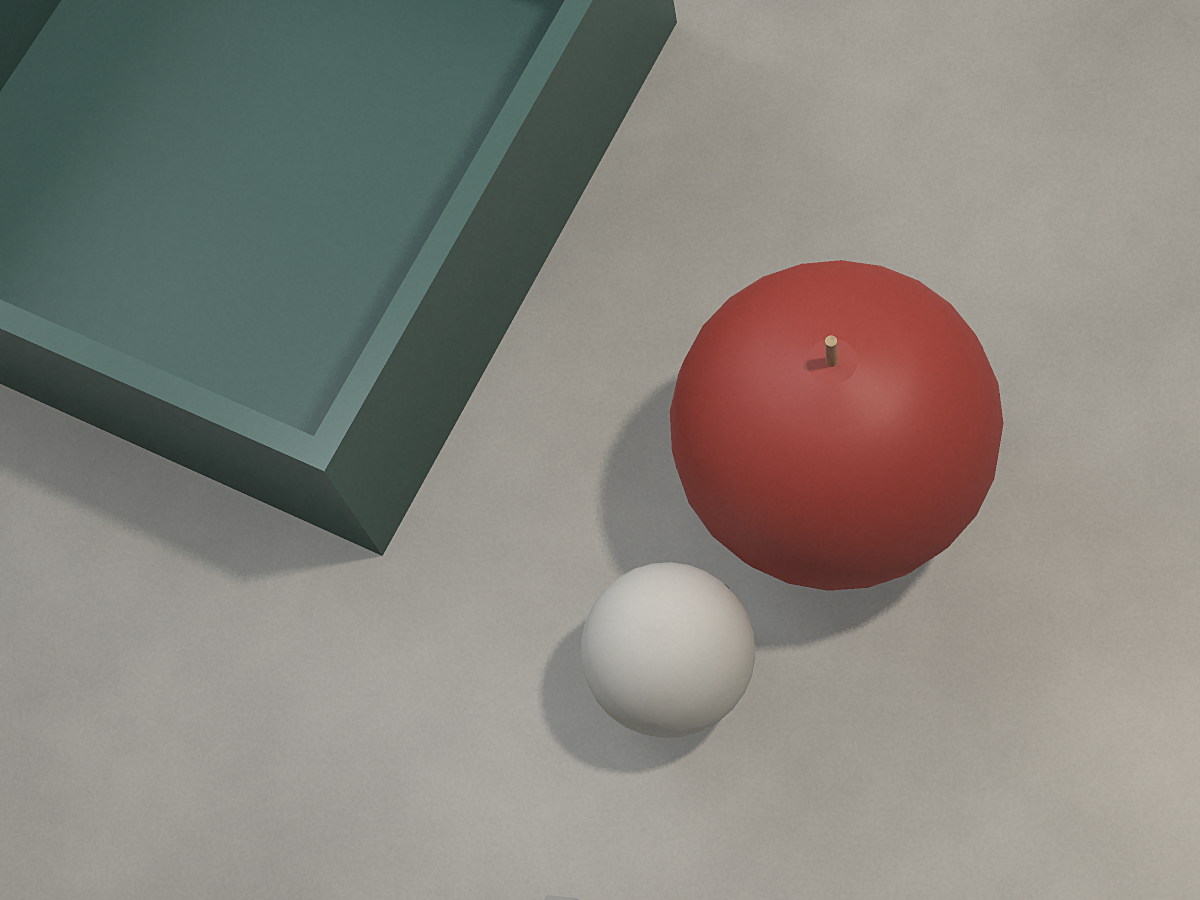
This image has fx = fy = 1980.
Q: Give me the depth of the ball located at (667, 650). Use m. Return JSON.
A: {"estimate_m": 0.432}
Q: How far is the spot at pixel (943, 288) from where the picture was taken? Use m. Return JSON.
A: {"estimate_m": 0.499}
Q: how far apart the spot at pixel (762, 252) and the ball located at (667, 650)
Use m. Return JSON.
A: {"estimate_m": 0.125}
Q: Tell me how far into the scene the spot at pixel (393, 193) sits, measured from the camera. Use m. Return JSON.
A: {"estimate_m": 0.527}
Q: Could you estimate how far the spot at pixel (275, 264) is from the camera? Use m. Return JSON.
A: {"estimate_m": 0.523}
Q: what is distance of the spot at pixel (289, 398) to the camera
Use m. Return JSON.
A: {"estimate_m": 0.508}
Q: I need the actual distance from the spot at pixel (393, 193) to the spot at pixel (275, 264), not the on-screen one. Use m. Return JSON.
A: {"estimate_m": 0.036}
